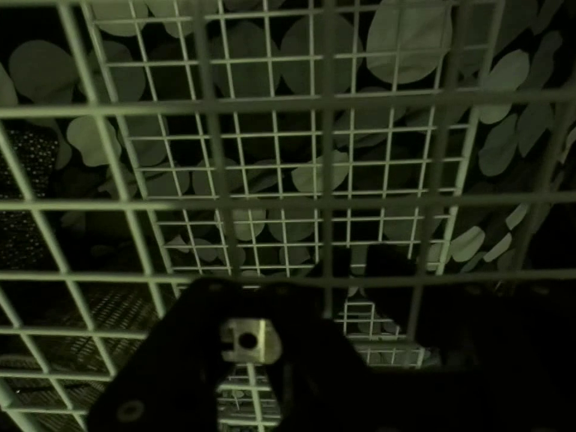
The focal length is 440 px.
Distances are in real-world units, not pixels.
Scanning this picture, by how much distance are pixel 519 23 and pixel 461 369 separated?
512 millimetres

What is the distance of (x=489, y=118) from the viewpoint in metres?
0.54

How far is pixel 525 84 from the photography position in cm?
54.7

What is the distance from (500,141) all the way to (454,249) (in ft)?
0.55

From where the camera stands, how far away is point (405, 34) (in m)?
0.48

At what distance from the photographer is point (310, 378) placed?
9.0 centimetres

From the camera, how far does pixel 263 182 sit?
2.038 feet

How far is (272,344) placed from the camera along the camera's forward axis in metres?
0.12

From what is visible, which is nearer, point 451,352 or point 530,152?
point 451,352

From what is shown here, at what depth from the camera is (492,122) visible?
1.808ft

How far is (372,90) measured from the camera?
517 mm

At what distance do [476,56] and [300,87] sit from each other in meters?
0.20

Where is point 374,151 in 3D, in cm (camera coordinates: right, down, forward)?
(11.2, -8.4, 58.0)

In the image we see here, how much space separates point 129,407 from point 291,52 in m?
0.48

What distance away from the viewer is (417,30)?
0.48m

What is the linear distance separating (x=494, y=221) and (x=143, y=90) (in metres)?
0.53

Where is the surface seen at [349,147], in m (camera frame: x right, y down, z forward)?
(0.079, -0.089, 0.570)

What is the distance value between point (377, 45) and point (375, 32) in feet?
0.05

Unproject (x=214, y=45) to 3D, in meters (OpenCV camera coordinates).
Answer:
(-0.087, -0.201, 0.520)
